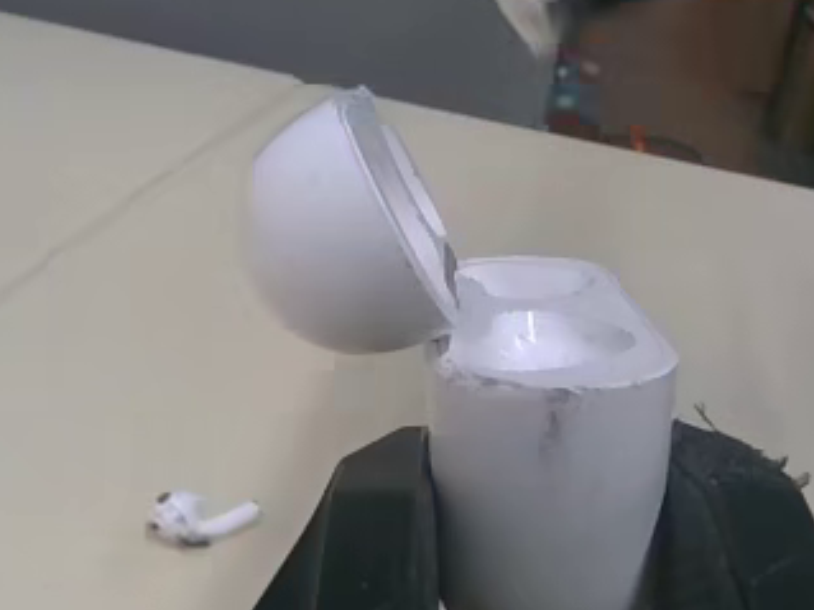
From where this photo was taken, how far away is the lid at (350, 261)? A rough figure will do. 8 cm
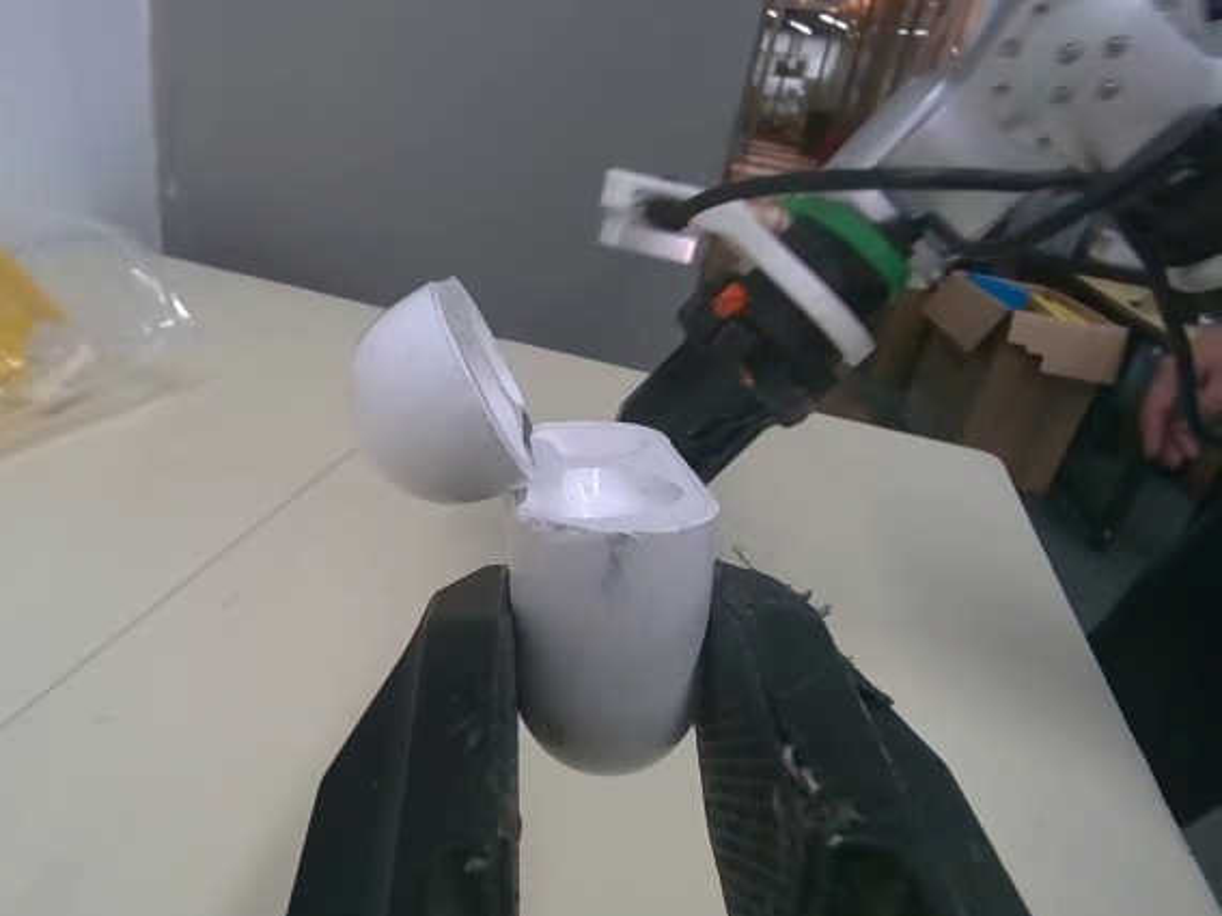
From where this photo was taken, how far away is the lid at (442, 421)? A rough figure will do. 8 cm
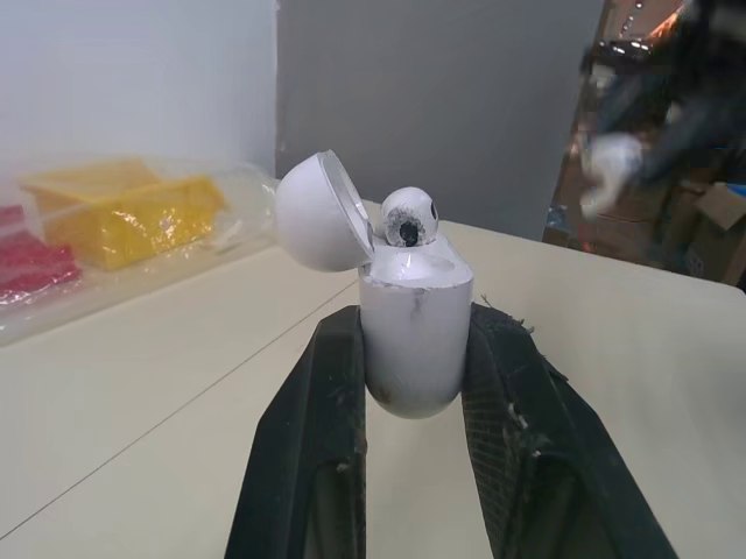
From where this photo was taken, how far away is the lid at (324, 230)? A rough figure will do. 7 cm
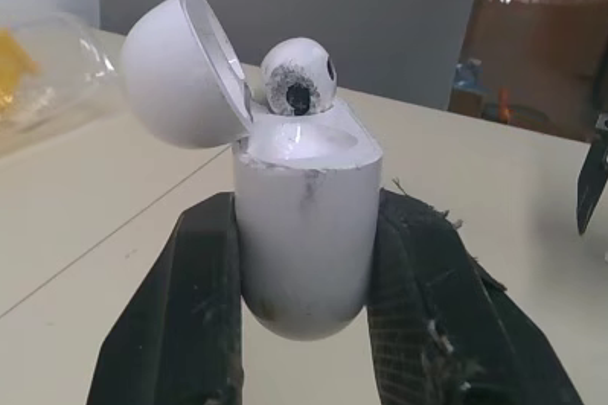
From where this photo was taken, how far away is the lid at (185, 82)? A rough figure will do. 7 cm
